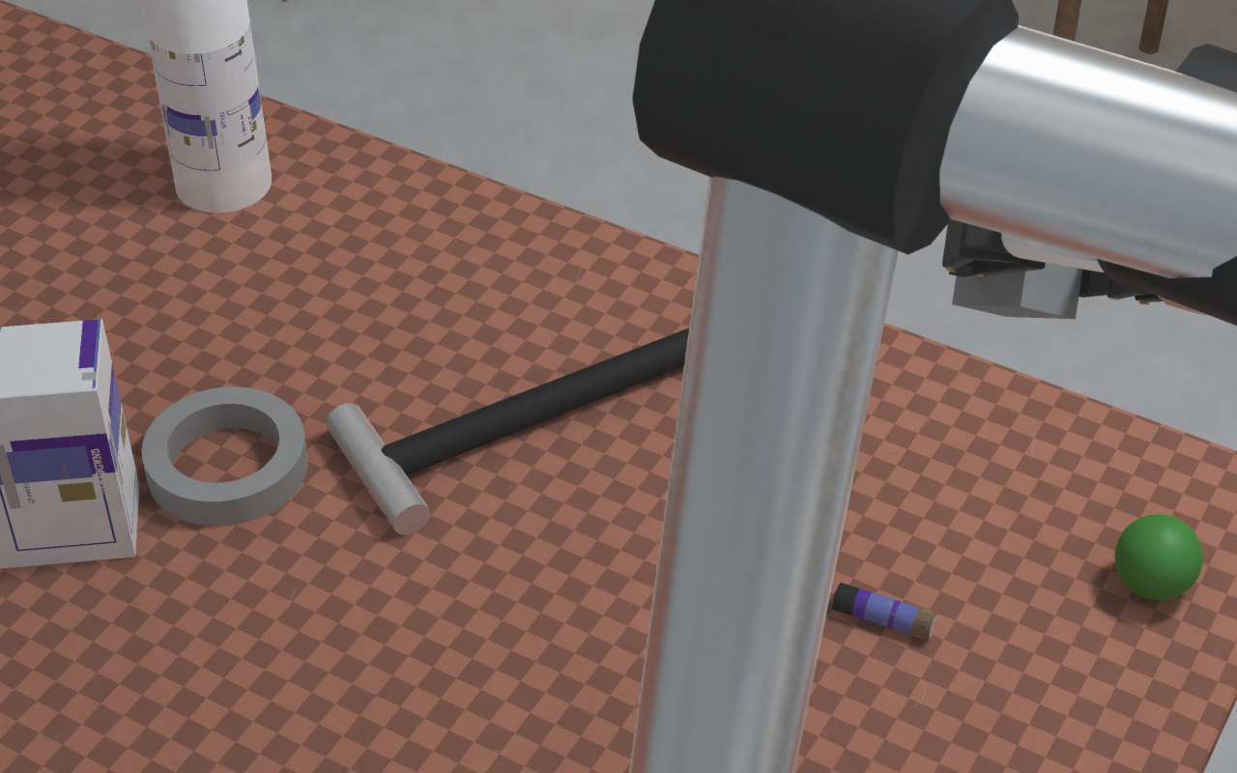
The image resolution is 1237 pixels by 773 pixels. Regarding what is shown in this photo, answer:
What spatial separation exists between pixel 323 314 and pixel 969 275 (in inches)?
26.31

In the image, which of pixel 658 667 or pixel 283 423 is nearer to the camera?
pixel 658 667

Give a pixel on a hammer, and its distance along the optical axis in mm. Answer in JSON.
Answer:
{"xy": [484, 426], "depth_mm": 1476}

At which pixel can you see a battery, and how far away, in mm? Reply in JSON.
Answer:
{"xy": [884, 611], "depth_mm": 1364}

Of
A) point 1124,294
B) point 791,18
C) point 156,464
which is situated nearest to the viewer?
point 791,18

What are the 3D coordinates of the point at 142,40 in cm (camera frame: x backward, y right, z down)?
(-312.6, -69.4, -50.5)

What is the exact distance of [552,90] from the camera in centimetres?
303.8

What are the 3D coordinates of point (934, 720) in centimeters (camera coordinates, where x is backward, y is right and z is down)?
(-132.2, 19.4, 20.6)

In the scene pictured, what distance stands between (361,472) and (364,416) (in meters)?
0.050

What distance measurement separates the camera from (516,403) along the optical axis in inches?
58.56

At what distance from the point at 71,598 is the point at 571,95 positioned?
175.0 cm

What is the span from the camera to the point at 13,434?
1.329 metres

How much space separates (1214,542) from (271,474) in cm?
63.2

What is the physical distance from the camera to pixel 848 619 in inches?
54.34

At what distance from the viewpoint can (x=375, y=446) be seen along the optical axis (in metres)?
1.455

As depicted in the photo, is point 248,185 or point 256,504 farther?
point 248,185

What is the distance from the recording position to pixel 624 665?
1.353m

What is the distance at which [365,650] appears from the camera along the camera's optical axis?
4.467ft

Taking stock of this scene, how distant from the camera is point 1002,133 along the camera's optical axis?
724 millimetres
